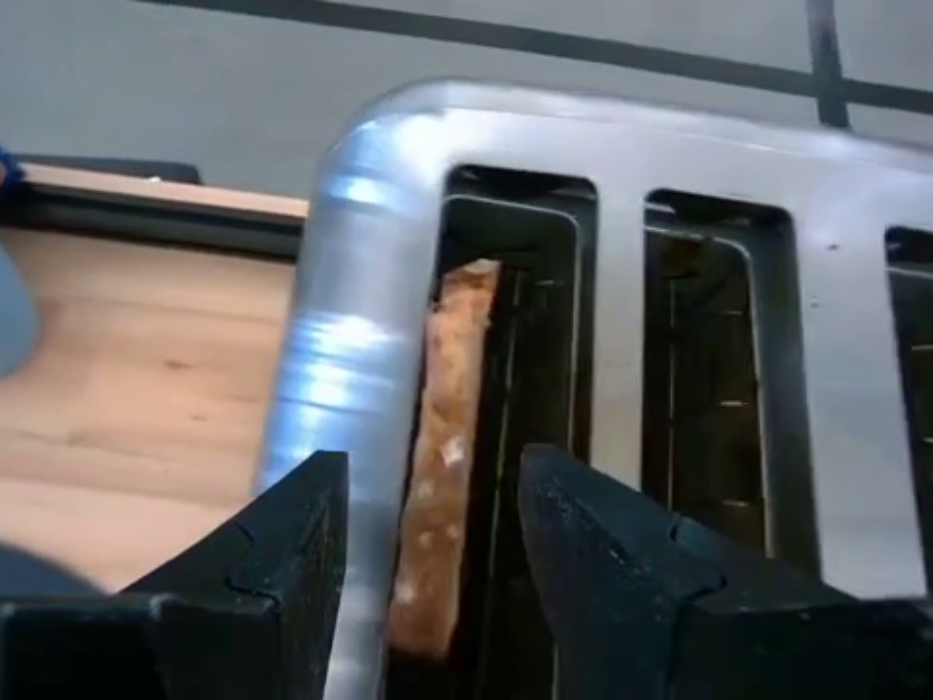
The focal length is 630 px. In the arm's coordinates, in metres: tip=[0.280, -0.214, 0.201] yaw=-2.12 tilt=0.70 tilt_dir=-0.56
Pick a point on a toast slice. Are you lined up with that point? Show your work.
Toast slice: pixel (448, 467)
Where the gripper would land if it went straight down: (433, 479)
Error right in the picture ≈ 0.003 m
Error up in the picture ≈ 0.003 m
Picture right, in the arm's axes = (cos(yaw), sin(yaw)) = (cos(-2.12), sin(-2.12)) = (-0.522, -0.853)
Picture up, in the arm's axes = (-sin(yaw), cos(yaw)) = (0.853, -0.522)
Move = error right × picture right + error up × picture up = 0.003 × (-0.522, -0.853) + 0.003 × (0.853, -0.522) = (0.001, -0.004) m
New position = tip + move = (0.280, -0.214) + (0.001, -0.004) = (0.281, -0.218) m
Distance to move = √(0.001² + (-0.004)²) = 0.004 m
Lined up (within 0.02 m)? 0.004 < 0.02, so yes
